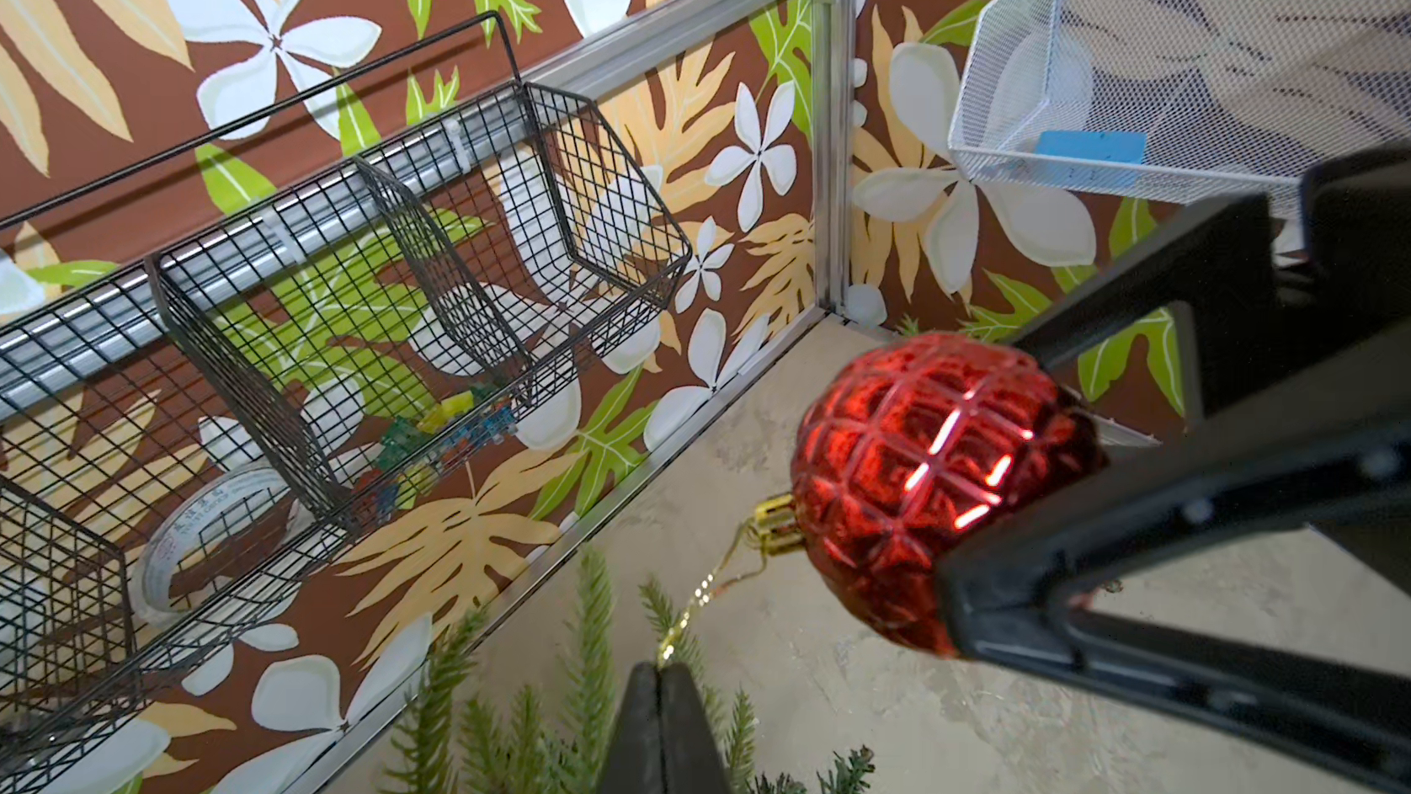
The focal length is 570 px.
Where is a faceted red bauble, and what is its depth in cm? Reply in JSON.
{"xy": [929, 476], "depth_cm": 8.8}
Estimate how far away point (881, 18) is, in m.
0.560
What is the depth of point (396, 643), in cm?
52.9
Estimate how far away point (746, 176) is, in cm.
60.7
